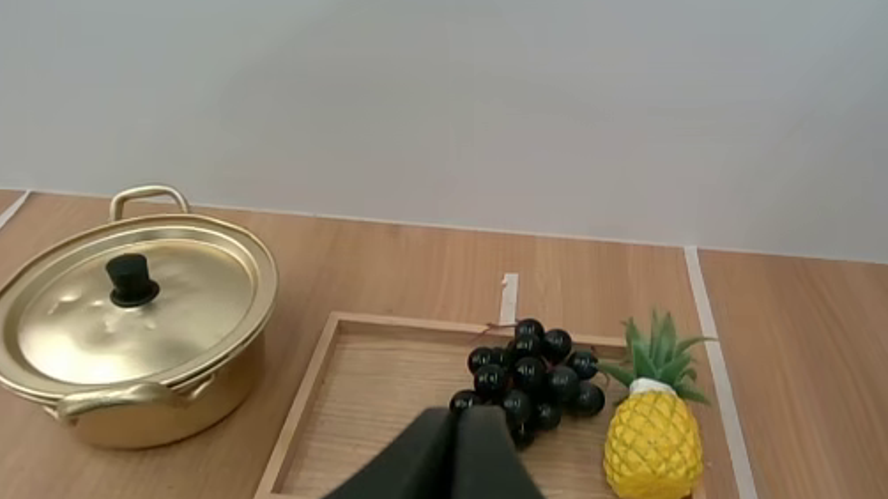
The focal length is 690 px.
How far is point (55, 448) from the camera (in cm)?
42.3
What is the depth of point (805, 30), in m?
0.51
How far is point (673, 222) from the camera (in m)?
0.63
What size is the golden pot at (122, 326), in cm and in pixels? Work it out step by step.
Actual size ≈ 16.6 cm
Edges: (44, 252), (246, 390)
Size in pixels = √((246 - 44)² + (390 - 252)²) = 245 px
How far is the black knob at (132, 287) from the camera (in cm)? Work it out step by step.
Actual size ≈ 3.2 cm
Edges: (118, 257), (141, 305)
Size in pixels = √((141 - 118)² + (305 - 257)²) = 53 px
Distance = focal length × actual size / size in pixels = 690 × 3.2 / 53 = 41.7 cm
